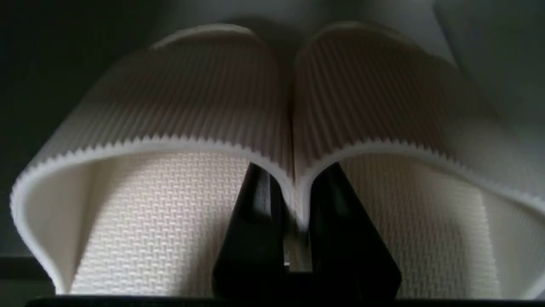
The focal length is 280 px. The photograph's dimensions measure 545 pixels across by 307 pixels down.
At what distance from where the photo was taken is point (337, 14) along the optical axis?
0.899 feet

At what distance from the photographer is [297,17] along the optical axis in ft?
0.902

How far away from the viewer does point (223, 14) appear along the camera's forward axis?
273 millimetres

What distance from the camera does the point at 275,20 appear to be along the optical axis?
0.910 feet
